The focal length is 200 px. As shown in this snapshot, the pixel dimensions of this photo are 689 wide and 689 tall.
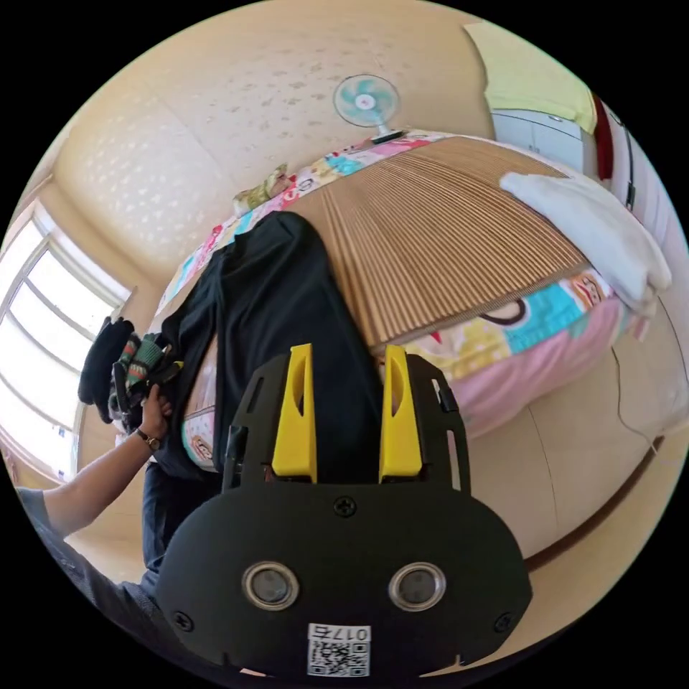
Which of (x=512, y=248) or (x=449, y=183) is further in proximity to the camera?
(x=449, y=183)

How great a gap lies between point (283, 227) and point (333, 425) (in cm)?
63.0

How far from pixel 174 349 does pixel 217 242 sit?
3.008 feet

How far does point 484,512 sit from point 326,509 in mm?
46

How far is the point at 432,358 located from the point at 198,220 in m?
2.001

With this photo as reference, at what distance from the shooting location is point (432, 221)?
302mm

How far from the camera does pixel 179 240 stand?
4.195 feet

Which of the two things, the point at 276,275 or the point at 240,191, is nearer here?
the point at 276,275

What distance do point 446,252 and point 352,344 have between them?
0.198 metres

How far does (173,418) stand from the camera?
13.09 inches

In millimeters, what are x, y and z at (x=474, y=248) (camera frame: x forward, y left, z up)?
(241, -188, 153)

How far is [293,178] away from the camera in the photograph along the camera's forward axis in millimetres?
1028

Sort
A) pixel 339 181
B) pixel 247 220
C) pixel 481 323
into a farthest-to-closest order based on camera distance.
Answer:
pixel 247 220
pixel 339 181
pixel 481 323

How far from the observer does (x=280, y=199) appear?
35.66 inches

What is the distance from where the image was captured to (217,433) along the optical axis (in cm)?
27.4

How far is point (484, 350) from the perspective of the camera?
18.7 centimetres

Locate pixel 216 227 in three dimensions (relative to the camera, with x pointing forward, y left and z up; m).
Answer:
(1.217, 1.027, 0.979)

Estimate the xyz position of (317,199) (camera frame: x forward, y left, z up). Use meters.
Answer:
(0.598, 0.104, 0.543)

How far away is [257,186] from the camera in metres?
1.114

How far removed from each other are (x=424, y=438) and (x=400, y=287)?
0.775 feet

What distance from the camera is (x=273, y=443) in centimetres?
6.6

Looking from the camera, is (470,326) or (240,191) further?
(240,191)

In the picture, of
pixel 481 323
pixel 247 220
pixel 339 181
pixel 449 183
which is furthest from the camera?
pixel 247 220
